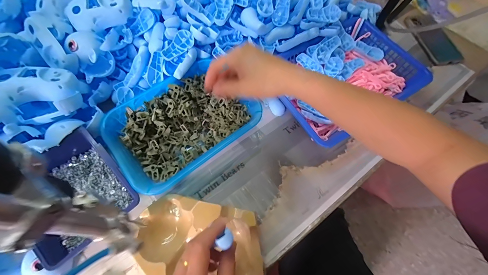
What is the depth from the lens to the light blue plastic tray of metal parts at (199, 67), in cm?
41.9
